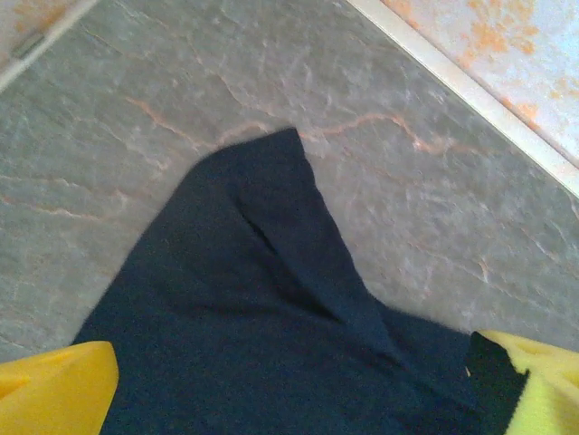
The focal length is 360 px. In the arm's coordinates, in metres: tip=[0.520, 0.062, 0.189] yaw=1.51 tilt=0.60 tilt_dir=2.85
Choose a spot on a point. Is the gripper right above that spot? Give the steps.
Point: at (254, 300)
Spot straight below the gripper: (257, 297)
Gap right in the picture ~ -0.002 m
Gap up in the picture ~ -0.001 m
Picture right, in the arm's axes = (cos(yaw), sin(yaw)) = (cos(1.51), sin(1.51)) = (0.061, 0.998)
Picture up, in the arm's axes = (-sin(yaw), cos(yaw)) = (-0.998, 0.061)
Move = gap right * picture right + gap up * picture up = -0.002 * (0.061, 0.998) + (-0.001) * (-0.998, 0.061) = (0.001, -0.002) m
Target = tip + move = (0.520, 0.062) + (0.001, -0.002) = (0.521, 0.060) m
Length of the move = sqrt(0.001**2 + (-0.002)**2) = 0.002 m
Lined up (within 0.02 m)? 0.002 < 0.02, so yes
